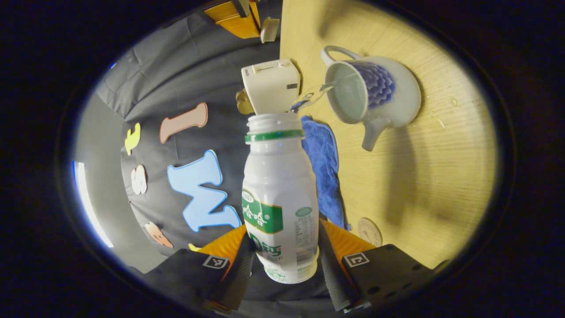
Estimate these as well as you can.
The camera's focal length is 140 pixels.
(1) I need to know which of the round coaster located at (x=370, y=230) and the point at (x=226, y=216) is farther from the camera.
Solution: The point at (x=226, y=216) lies farther out.
